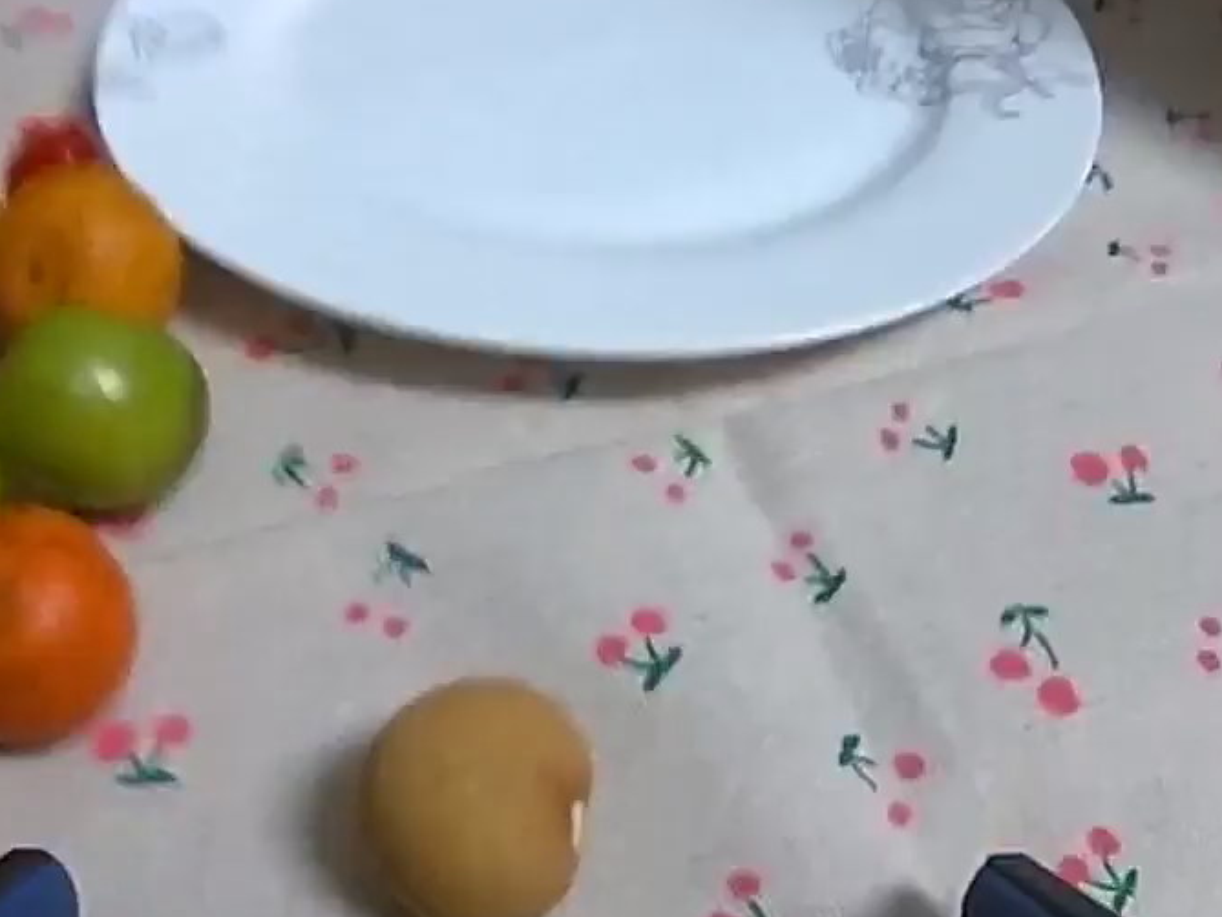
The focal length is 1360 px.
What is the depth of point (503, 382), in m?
0.208
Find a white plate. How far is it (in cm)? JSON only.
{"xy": [643, 88], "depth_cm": 25.6}
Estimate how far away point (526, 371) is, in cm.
21.0
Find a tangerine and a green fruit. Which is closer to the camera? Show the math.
Tangerine: pixel (24, 623), depth ≈ 15.7 cm
Green fruit: pixel (95, 400), depth ≈ 18.0 cm
Depths: 15.7 < 18.0
Answer: tangerine
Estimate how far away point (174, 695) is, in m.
0.174
